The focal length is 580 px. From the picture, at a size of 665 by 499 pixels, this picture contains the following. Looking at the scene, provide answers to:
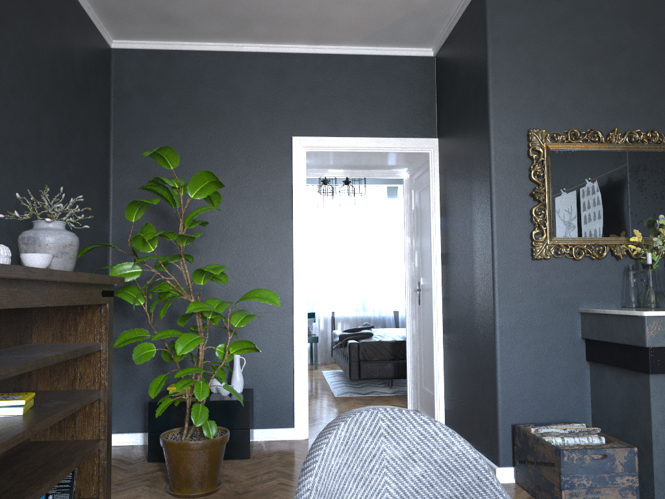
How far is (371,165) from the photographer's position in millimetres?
5205

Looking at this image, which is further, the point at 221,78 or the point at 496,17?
the point at 221,78

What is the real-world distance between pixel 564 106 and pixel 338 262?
5772mm

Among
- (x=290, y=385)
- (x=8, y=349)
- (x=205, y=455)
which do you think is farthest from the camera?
(x=290, y=385)

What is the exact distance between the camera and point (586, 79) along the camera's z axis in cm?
346

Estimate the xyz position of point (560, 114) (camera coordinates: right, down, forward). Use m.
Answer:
(1.36, -0.86, 3.43)

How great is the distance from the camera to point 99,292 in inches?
106

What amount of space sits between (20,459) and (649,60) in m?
4.01

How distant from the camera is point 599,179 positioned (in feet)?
11.2

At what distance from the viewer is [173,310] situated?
4277 mm

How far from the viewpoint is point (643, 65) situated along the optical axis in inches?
138

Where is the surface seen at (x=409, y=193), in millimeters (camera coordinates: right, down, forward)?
(723, -615, 5413)

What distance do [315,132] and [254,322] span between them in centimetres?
153

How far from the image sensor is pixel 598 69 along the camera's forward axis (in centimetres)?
347

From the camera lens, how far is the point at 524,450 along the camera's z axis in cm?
311

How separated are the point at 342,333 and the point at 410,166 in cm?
220

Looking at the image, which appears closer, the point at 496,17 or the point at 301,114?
the point at 496,17

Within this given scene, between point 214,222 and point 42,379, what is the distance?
1.82 metres

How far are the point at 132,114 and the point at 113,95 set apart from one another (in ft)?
0.67

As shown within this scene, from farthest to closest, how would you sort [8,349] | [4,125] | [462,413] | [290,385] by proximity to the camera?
[290,385]
[462,413]
[4,125]
[8,349]

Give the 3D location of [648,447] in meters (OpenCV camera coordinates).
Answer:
(1.55, 0.93, 2.82)

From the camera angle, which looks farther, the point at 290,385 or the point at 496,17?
the point at 290,385

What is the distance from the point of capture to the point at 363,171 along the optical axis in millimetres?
5400
